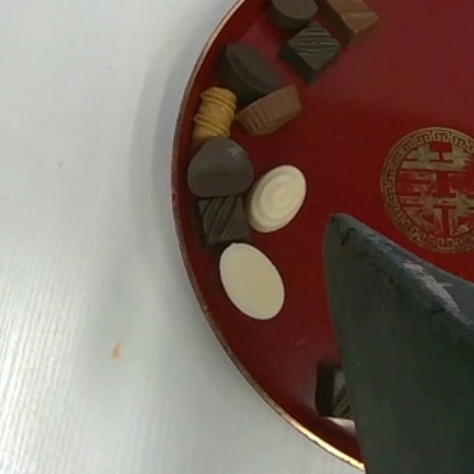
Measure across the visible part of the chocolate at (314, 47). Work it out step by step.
Real size ≈ 2.8 cm
Endpoints: (294, 68), (329, 33)
Size in the image = sqrt((329 - 294)^2 + (68 - 33)^2) = 49 px
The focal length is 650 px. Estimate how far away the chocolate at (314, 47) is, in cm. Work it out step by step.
Distance = focal length * real size / size in the image = 650 * 2.8 / 49 = 37.1 cm
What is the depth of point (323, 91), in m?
0.369
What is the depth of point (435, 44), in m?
0.380
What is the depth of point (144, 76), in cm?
37.1
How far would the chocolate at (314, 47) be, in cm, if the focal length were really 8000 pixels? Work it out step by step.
Distance = focal length * real size / size in the image = 8000 * 2.8 / 49 = 457.1 cm
